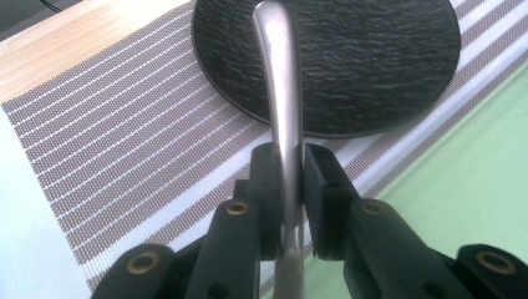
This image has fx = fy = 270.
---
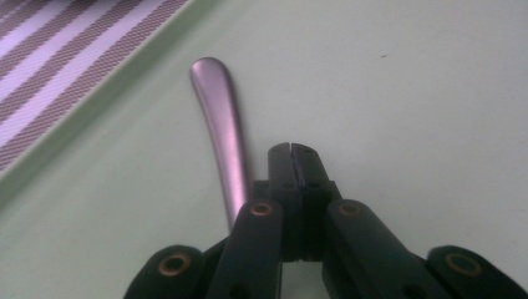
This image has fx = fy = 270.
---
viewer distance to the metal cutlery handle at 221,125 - 0.12 m.
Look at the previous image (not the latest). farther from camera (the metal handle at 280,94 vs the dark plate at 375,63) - The dark plate.
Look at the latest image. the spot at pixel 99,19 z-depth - 0.15 m.
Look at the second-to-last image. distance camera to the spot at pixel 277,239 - 0.08 m.
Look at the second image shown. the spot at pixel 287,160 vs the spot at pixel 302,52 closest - The spot at pixel 287,160.
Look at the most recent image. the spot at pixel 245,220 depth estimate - 0.07 m.
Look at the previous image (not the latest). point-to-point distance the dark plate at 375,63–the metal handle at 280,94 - 0.15 m.
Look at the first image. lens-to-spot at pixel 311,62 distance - 0.21 m.
